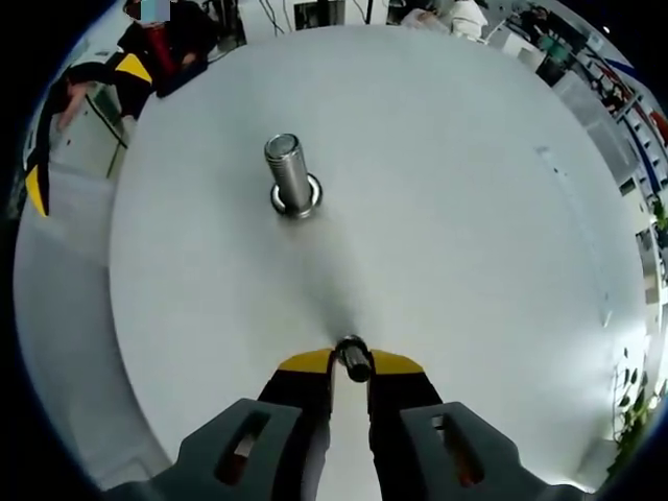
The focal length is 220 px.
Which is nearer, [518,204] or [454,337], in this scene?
[454,337]

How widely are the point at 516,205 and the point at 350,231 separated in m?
0.171

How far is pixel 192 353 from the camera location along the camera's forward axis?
0.421 ft

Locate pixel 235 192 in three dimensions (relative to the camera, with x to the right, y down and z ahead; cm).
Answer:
(-8.7, -5.2, 16.2)

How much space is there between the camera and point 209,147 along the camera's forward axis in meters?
0.176

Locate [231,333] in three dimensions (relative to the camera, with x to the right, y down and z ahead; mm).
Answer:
(-77, 54, 134)

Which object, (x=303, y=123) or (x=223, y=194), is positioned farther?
(x=303, y=123)

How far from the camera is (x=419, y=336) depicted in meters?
0.137

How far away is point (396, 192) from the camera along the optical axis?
16.4 cm

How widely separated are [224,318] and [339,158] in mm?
153

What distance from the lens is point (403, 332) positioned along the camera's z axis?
13.7 cm

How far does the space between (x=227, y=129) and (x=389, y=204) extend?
0.599ft

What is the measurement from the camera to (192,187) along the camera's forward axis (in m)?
0.164

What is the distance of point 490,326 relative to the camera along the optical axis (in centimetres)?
13.8

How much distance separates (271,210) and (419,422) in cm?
15.6

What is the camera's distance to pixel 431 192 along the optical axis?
0.540 ft

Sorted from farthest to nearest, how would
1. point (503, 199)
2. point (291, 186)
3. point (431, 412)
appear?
point (503, 199)
point (291, 186)
point (431, 412)
